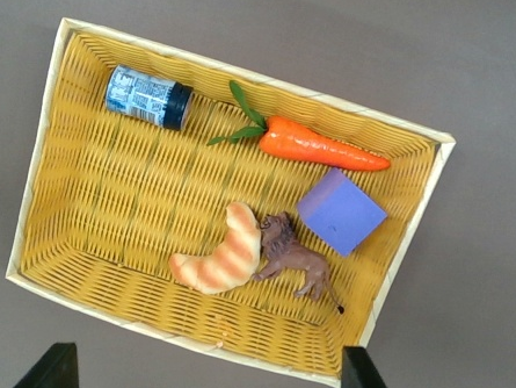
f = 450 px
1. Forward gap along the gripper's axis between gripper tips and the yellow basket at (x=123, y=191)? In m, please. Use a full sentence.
Along the gripper's pointing direction, the yellow basket at (x=123, y=191) lies ahead of the fingertips by 0.353 m.
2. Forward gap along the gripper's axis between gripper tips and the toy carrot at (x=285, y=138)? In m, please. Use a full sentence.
Along the gripper's pointing direction, the toy carrot at (x=285, y=138) lies ahead of the fingertips by 0.302 m.
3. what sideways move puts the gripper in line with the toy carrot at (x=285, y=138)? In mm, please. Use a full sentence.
For the fingers to line up with the toy carrot at (x=285, y=138), the hand should shift 56 mm to the right.
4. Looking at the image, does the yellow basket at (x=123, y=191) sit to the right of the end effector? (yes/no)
no
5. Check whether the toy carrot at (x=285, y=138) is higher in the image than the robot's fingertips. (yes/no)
Yes.
